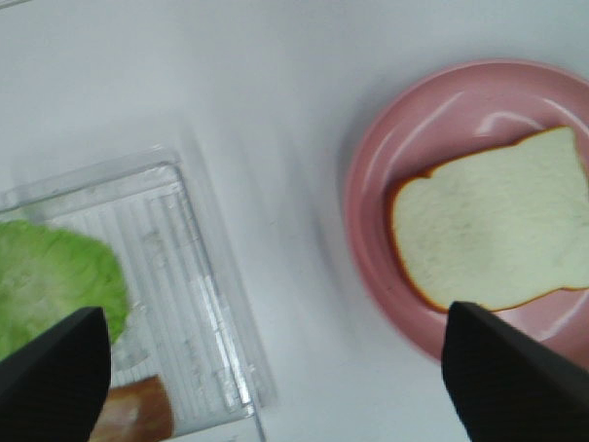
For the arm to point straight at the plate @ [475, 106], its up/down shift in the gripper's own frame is two centimetres up.
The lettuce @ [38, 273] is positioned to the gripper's left.
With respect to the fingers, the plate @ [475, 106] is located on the right.
